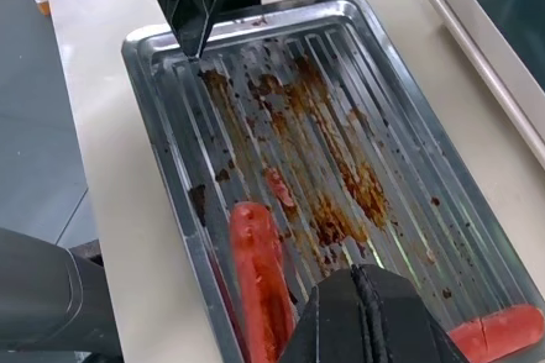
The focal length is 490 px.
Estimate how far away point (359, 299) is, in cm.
7.9
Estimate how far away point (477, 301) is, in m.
0.256
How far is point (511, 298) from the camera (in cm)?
25.5
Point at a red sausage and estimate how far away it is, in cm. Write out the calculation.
Location: (257, 251)
Edge pixels: (241, 301), (287, 294)
Apparent size = sqrt((287 - 241)^2 + (301 - 294)^2) = 47 px
True size: about 2.1 cm
Distance from the camera = focal length * true size / apparent size = 490 * 2.1 / 47 = 21.9 cm
